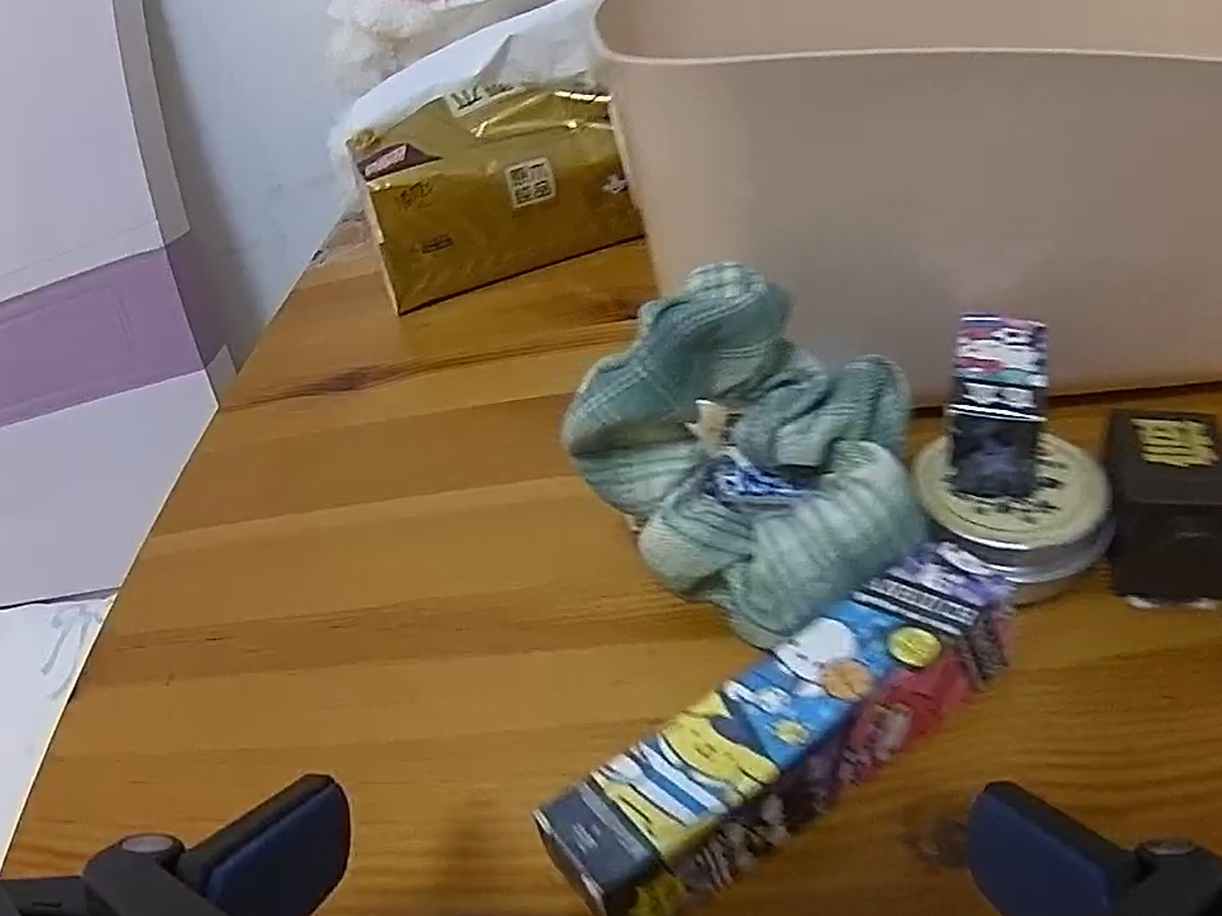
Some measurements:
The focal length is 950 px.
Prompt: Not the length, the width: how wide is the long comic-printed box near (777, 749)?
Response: 3.3 centimeters

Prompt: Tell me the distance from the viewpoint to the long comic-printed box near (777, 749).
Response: 18.0 centimeters

